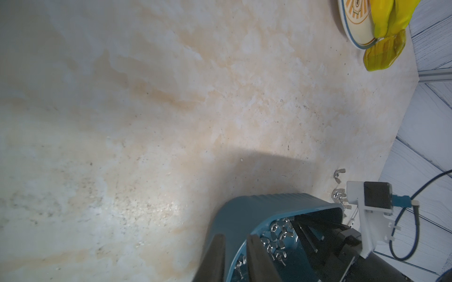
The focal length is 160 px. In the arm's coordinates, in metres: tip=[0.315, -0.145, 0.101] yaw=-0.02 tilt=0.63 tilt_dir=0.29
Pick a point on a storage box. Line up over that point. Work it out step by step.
Storage box: pixel (244, 215)
Going straight down, the gripper lands at: (182, 177)
Gap right in the picture ≈ 0.051 m
Gap up in the picture ≈ -0.039 m
Picture right, in the arm's axes = (cos(yaw), sin(yaw)) = (cos(-0.02), sin(-0.02)) = (1.000, -0.020)
Picture up, in the arm's axes = (-sin(yaw), cos(yaw)) = (0.020, 1.000)
Move = gap right × picture right + gap up × picture up = 0.051 × (1.000, -0.020) + (-0.039) × (0.020, 1.000) = (0.050, -0.040) m
Goal = tip + move = (0.315, -0.145) + (0.050, -0.040) = (0.365, -0.185) m
Length of the move = √(0.050² + (-0.040)²) = 0.064 m
Lined up already (within 0.02 m)? 0.064 ≥ 0.02, so no
